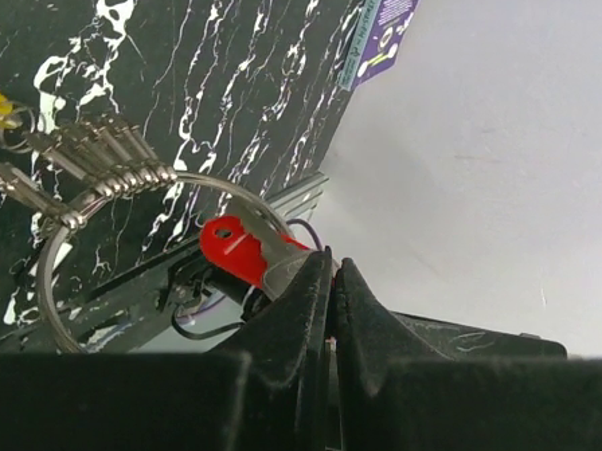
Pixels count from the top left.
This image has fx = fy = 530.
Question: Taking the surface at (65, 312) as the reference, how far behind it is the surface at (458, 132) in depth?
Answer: Approx. 31.8 cm

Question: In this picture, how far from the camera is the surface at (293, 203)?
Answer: Approx. 79.8 cm

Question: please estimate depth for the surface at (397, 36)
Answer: Approx. 71.5 cm

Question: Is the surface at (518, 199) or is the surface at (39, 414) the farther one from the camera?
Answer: The surface at (518, 199)

